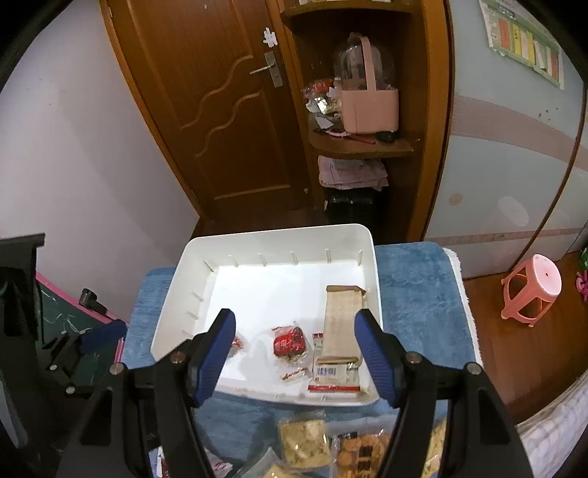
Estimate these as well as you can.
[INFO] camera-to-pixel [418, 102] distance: 39.3 cm.
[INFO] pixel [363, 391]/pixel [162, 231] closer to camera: Pixel [363, 391].
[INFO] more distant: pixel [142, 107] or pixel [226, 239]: Pixel [142, 107].
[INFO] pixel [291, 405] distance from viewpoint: 26.5 cm.
